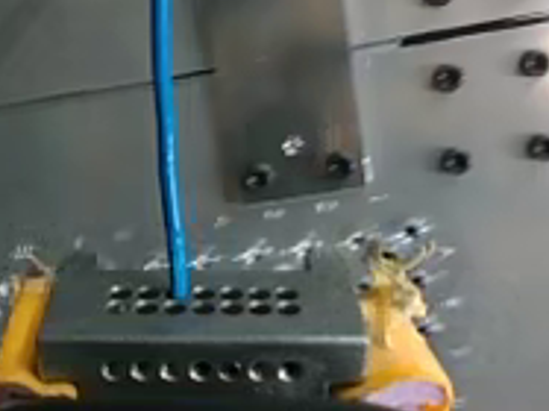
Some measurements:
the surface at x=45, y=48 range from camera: 33 cm.
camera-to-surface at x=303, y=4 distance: 32 cm.
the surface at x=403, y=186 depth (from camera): 34 cm.
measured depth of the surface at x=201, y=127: 33 cm.
